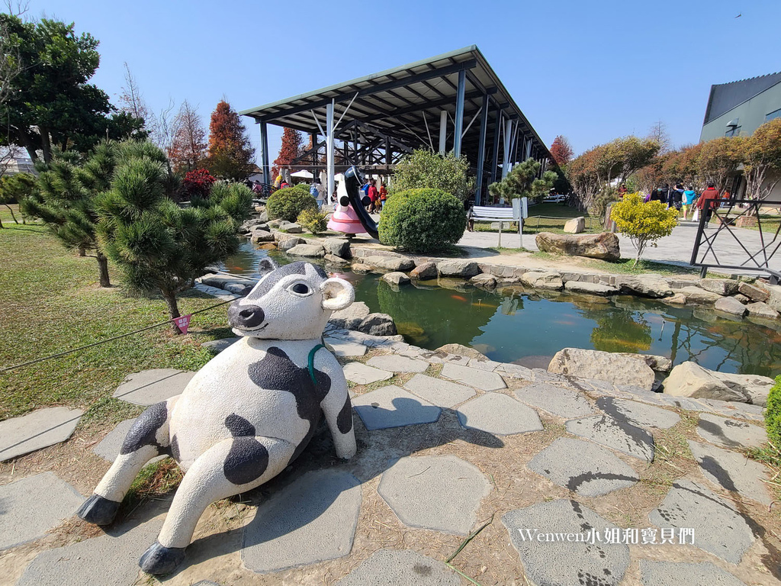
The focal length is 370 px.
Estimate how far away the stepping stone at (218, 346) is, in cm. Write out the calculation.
Edge pixels: (201, 345), (241, 337)
Physical size ≈ 39.4 cm
Size in the image = √((241 − 201)² + (345 − 337)²) = 41 px
Depth = focal length × physical size / size in the image = 370 × 39.4 / 41 = 355.6 cm
